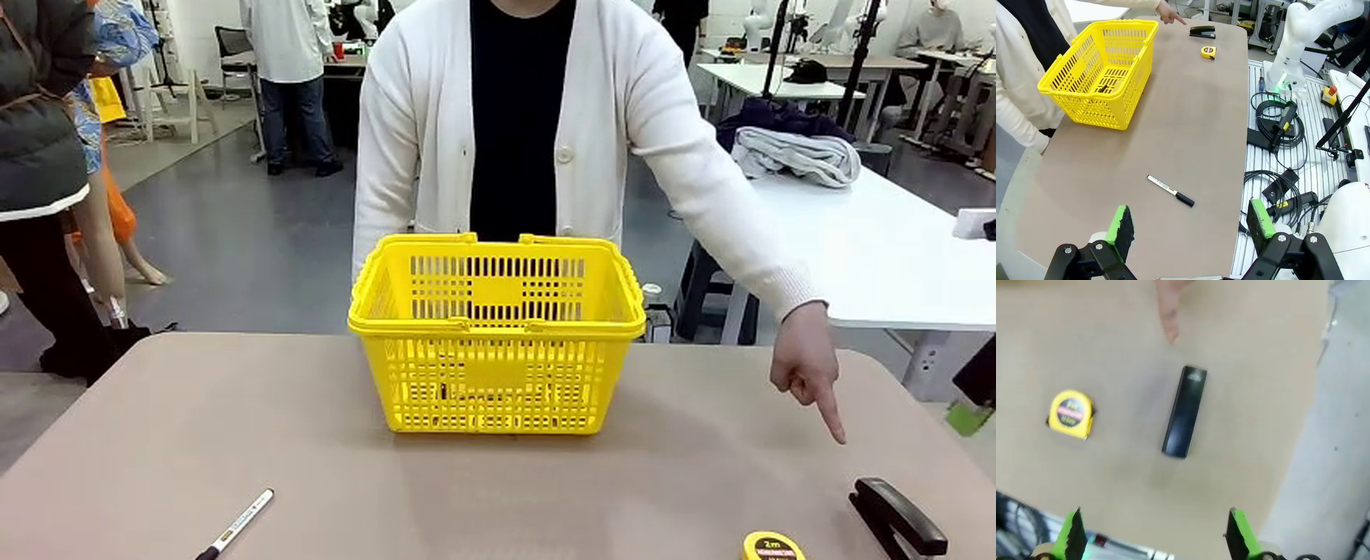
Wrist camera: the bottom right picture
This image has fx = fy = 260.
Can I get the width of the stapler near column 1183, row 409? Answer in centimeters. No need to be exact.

3 centimeters wide.

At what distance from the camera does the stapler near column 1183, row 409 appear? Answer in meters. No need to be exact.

I'd estimate 0.31 meters.

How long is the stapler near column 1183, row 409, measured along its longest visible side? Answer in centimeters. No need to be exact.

Maybe 11 centimeters.

